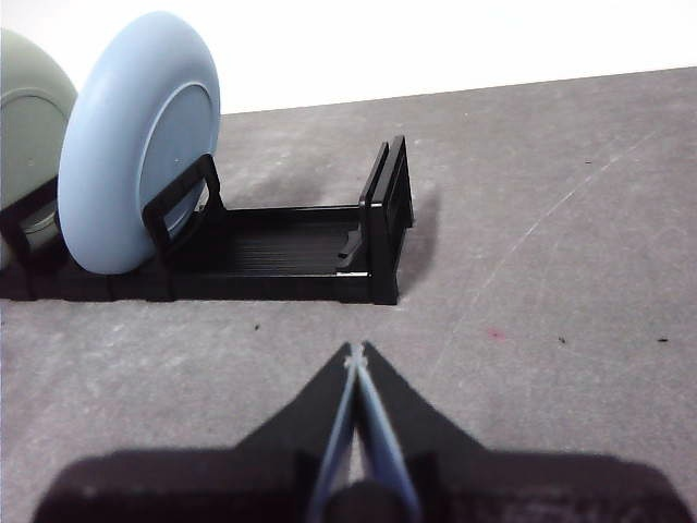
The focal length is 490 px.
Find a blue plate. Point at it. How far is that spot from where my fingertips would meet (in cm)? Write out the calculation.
Where the fingertips would meet: pixel (356, 354), depth ≈ 13.4 cm
Blue plate: pixel (136, 142), depth ≈ 30.8 cm
Ahead = object depth − fingertip depth = 30.8 − 13.4 = 17.4 cm
Right of the fingertips ≈ -13.8 cm
Down from the fingertips ≈ -10.0 cm
Distance = √(ahead² + right² + down²) = √(17.4² + (-13.8)² + (-10.0)²) = 24.4 cm
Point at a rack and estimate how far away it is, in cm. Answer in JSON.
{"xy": [283, 256], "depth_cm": 40.3}
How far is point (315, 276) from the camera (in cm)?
34.7
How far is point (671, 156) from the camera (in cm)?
45.7
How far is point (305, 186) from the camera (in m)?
0.53
